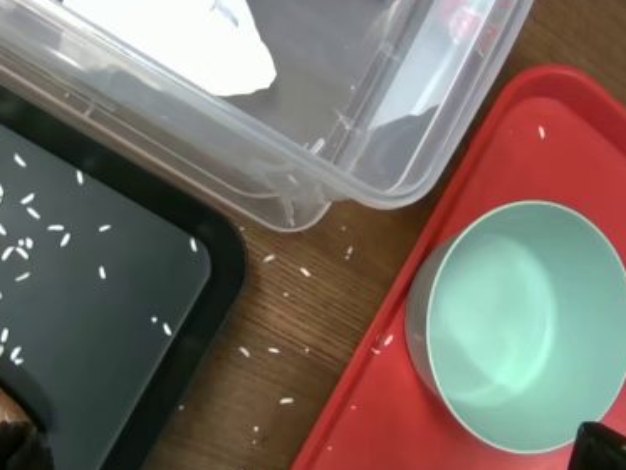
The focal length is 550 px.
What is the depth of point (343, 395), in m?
0.278
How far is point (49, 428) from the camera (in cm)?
23.8
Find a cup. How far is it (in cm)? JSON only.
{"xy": [519, 308], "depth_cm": 30.8}
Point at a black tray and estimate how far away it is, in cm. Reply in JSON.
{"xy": [101, 380], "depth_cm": 24.5}
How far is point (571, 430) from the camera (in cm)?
27.4
